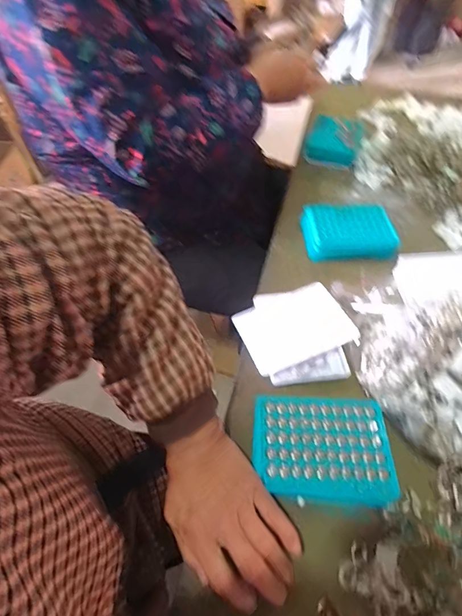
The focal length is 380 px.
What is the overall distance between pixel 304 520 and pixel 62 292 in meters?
0.31

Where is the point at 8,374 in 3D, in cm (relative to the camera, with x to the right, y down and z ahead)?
(-12.4, 3.7, 21.2)

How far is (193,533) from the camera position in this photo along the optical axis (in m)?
0.32

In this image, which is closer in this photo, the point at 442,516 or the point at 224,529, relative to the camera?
the point at 224,529

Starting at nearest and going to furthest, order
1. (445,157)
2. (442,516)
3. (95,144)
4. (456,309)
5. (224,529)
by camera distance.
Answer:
(224,529), (442,516), (456,309), (95,144), (445,157)

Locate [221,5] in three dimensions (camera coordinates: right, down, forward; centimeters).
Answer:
(-1.8, -54.8, 69.3)

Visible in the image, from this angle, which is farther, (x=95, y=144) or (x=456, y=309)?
(x=95, y=144)

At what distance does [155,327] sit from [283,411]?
0.17 metres

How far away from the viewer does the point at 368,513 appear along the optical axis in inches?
14.27

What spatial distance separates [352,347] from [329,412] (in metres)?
0.10

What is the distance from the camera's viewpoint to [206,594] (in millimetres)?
330

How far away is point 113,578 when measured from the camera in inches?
11.53

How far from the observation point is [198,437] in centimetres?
36.9

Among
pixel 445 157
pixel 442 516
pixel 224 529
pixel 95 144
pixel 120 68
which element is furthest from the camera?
pixel 445 157

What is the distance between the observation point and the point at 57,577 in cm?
22.5

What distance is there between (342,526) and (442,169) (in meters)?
0.64

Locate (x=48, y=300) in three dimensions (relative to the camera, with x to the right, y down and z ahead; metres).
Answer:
(-0.103, -0.004, 0.214)

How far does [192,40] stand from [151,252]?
467 mm

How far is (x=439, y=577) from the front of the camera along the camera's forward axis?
325mm

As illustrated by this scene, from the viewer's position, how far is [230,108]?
578mm

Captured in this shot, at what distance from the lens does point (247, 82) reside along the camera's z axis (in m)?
0.59

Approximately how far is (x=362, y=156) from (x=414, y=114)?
265mm

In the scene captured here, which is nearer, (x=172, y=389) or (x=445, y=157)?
(x=172, y=389)
